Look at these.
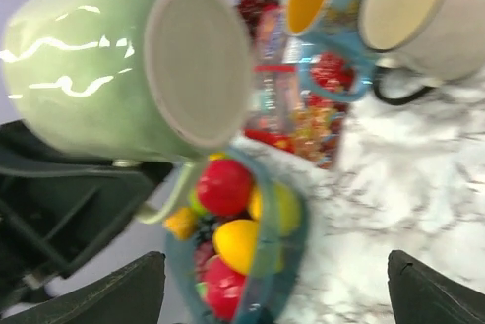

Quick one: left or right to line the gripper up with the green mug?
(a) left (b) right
(a)
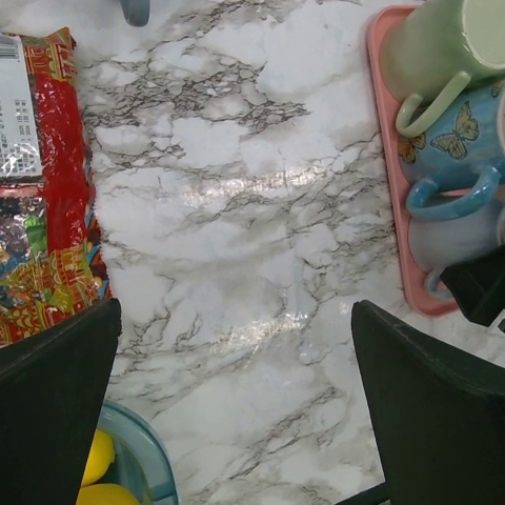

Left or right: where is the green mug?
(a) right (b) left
(a)
